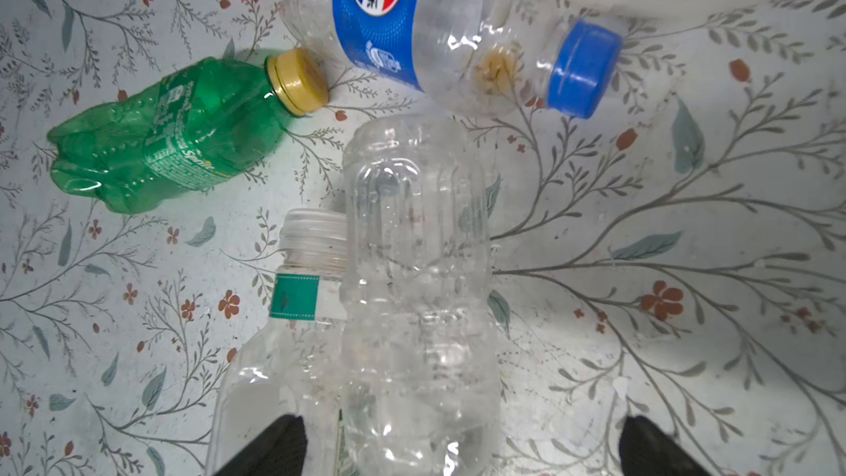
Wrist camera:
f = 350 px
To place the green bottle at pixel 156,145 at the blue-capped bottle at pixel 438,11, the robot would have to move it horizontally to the right in the image.
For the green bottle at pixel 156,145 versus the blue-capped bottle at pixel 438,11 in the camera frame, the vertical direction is down.
